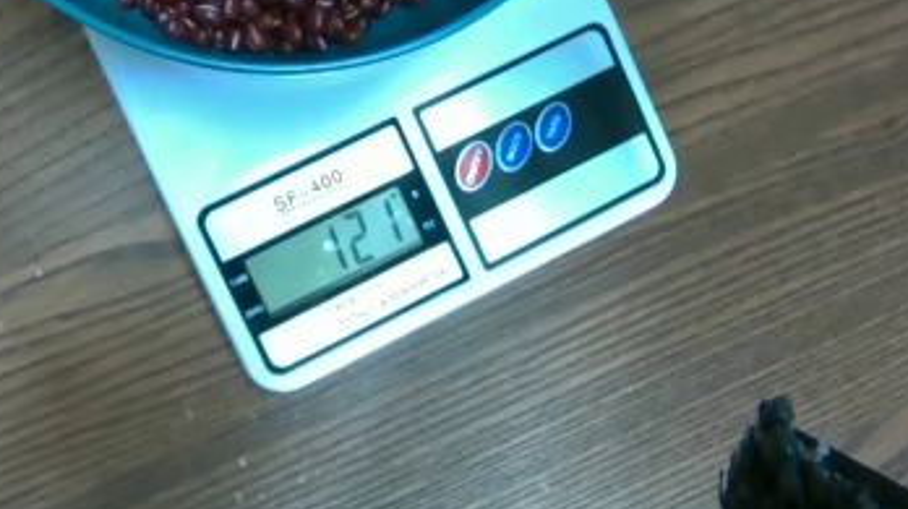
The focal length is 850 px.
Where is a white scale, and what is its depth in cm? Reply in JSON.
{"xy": [374, 186], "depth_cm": 26.0}
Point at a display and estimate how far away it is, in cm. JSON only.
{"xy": [350, 241], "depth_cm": 26.0}
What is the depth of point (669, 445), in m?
0.280
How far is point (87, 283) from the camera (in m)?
0.269
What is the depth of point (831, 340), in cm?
28.8
